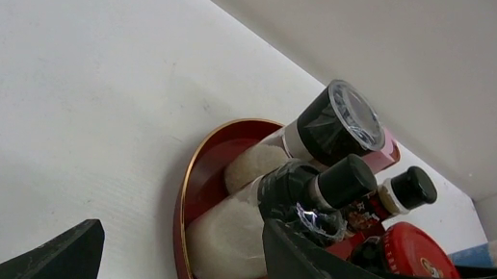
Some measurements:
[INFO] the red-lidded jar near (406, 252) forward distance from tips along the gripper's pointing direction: 2.4 cm
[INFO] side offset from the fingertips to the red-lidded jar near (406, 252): 12.7 cm right
